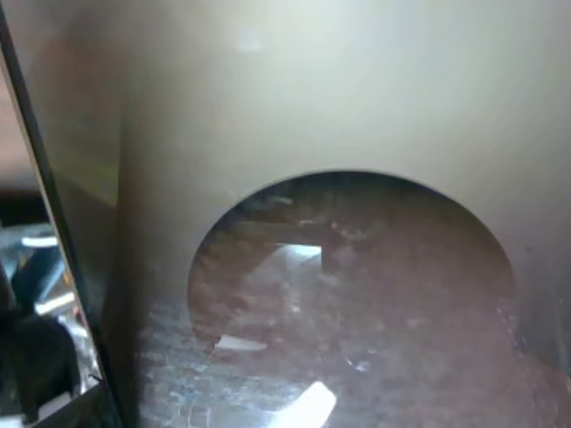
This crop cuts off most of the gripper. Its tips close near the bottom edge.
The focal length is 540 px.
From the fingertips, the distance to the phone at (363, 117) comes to 5.6 centimeters.
